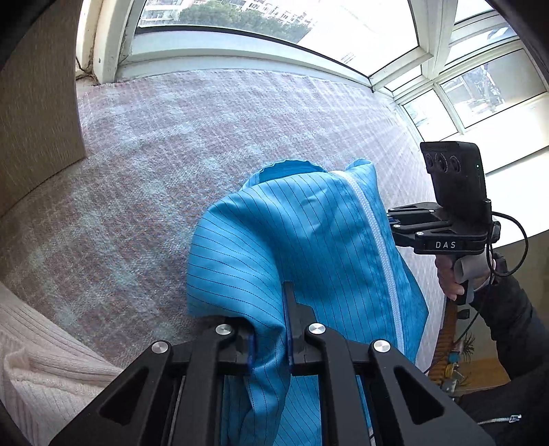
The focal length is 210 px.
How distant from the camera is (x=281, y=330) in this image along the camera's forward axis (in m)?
0.085

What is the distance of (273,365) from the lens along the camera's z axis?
0.264 feet

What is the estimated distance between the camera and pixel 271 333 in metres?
0.084

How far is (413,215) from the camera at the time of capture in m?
0.196

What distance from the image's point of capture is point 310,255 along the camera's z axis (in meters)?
0.111

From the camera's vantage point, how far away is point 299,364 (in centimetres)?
6.5

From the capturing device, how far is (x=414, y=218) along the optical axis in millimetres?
196

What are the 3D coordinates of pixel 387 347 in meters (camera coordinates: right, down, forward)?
(0.042, 0.042, 0.060)

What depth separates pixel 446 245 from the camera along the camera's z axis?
151 millimetres

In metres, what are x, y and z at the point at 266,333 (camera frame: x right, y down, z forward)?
(-0.002, 0.044, 0.084)
